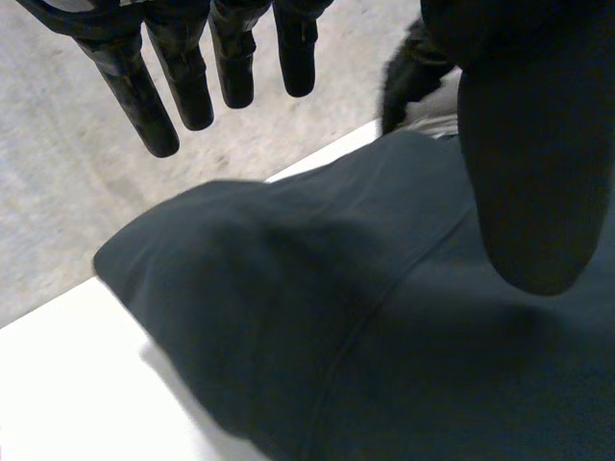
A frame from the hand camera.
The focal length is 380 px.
| point (27, 115) camera distance | 53.6 centimetres. |
| sensor-to-point (131, 181) distance | 62.4 centimetres. |
| point (36, 242) depth (from camera) | 55.5 centimetres. |
| point (126, 219) distance from lens | 62.5 centimetres. |
| point (143, 201) z-depth | 63.9 centimetres. |
